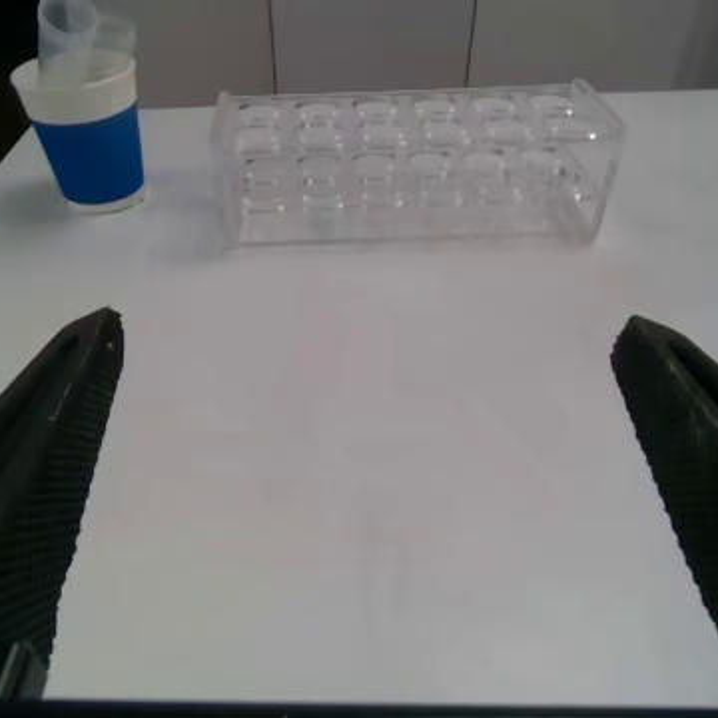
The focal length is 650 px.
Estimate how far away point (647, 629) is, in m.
0.225
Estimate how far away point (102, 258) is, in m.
0.413
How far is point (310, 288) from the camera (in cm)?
37.9
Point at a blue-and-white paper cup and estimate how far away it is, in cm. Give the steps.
Position in the image: (82, 116)
Endpoints: (38, 139), (139, 130)
Size in the image = sqrt((139 - 38)**2 + (139 - 130)**2) = 101 px
Real size ~ 6.5 cm
Distance = focal length * real size / size in the image = 650 * 6.5 / 101 = 41.8 cm
